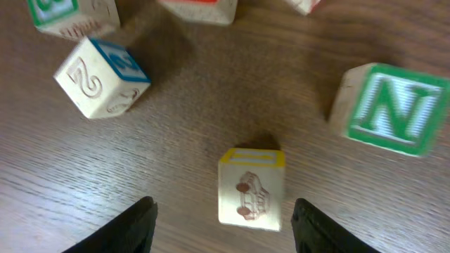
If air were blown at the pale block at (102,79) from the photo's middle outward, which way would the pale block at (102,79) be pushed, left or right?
Left
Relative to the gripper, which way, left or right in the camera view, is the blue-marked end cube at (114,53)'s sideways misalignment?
Left
